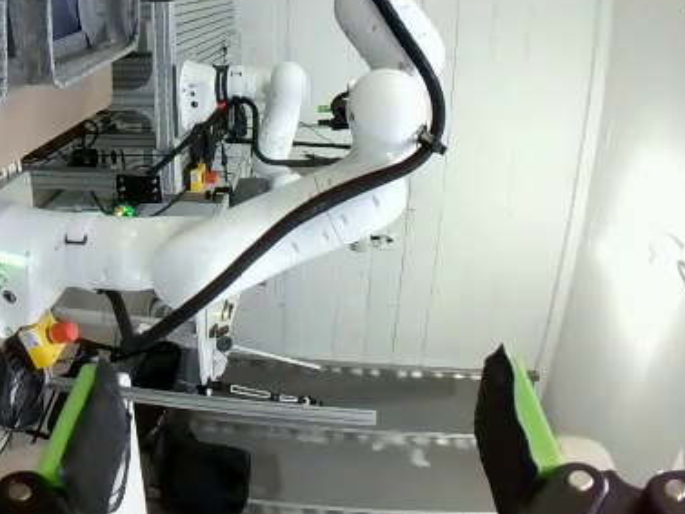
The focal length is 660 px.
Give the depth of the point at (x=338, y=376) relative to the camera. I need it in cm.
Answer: 429.1
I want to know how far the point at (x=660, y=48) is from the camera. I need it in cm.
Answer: 265.9
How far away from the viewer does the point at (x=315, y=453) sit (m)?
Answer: 3.748
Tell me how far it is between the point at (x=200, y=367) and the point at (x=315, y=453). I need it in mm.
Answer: 1699
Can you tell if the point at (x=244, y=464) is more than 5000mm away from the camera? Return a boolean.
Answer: False
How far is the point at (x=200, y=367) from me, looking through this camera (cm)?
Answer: 226.5
